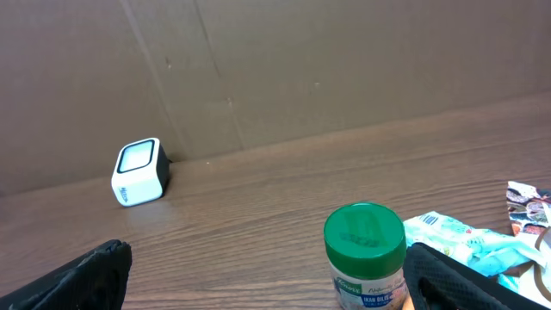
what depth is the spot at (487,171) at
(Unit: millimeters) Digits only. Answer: 379
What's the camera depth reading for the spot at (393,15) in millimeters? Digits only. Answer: 509
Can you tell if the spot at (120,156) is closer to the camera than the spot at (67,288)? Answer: no
